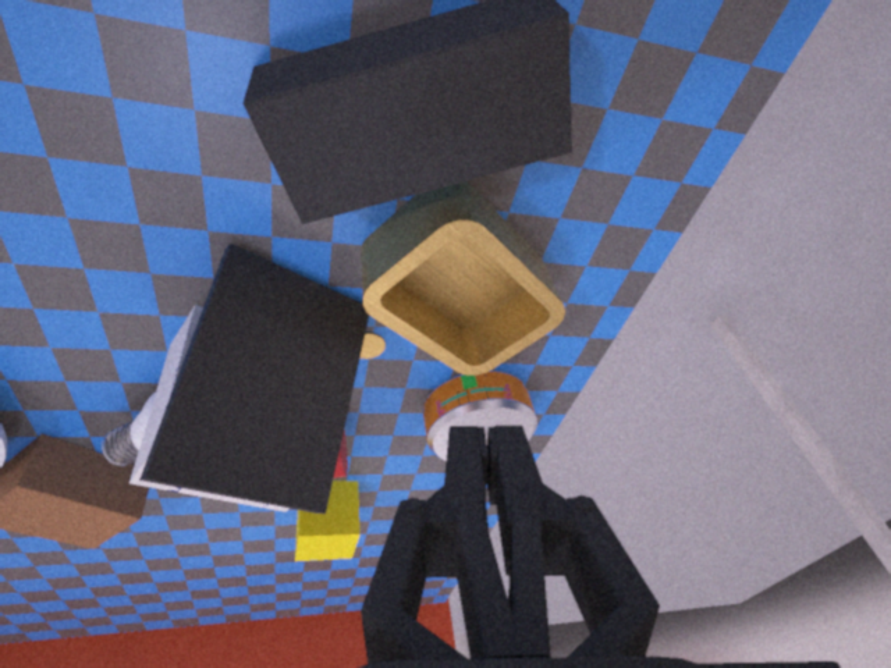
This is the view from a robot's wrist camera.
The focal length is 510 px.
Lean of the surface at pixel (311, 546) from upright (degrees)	90
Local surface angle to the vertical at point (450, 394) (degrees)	0
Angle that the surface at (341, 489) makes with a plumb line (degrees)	0
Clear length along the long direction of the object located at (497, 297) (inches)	3
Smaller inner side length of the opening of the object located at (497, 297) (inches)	2
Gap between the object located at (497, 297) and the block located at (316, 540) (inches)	8
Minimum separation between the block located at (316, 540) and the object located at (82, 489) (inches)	5
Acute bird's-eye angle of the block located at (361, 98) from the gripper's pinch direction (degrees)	11
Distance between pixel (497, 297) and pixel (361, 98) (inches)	6
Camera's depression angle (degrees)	43
